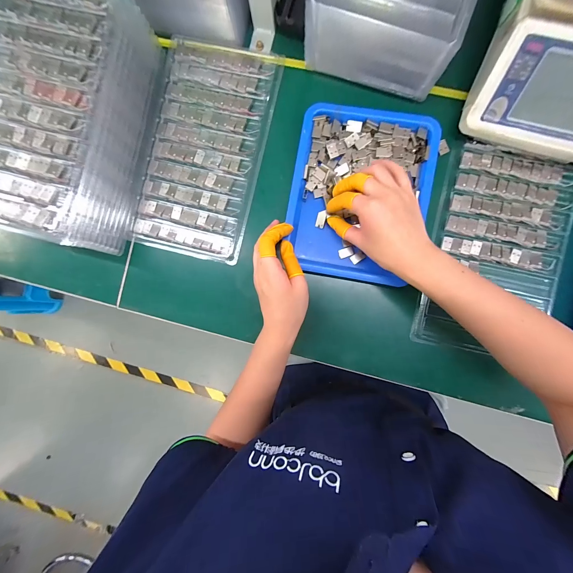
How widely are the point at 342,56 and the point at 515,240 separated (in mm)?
322

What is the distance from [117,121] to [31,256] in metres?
0.228

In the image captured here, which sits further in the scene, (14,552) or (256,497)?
(14,552)

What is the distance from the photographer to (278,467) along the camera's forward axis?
0.203 metres

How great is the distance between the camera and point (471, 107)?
305 mm

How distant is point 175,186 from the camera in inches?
14.09

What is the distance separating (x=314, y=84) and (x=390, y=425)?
1.475 ft

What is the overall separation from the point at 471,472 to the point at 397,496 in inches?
3.30

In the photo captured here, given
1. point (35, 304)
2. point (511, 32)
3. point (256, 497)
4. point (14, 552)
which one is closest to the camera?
point (256, 497)

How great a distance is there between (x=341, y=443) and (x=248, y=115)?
0.411m

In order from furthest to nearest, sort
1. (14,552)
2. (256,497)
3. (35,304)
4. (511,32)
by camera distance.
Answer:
(14,552) > (35,304) > (511,32) > (256,497)

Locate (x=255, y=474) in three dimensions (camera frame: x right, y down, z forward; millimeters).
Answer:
(-24, 150, 202)

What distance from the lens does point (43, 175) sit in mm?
288

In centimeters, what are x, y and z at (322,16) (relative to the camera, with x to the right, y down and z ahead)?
(4.1, -30.8, 28.8)

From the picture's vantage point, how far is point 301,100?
35.9 centimetres

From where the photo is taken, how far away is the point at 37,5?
0.937ft

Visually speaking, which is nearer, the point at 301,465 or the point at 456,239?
the point at 301,465

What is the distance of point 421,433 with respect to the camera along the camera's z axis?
25.0cm

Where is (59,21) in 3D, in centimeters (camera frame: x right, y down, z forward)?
(-25.6, -29.9, 28.5)

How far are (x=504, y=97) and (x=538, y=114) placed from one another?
1.75 inches

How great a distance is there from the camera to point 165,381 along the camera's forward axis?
1.171m

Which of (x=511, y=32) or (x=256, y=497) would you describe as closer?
(x=256, y=497)

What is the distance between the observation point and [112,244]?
14.05 inches
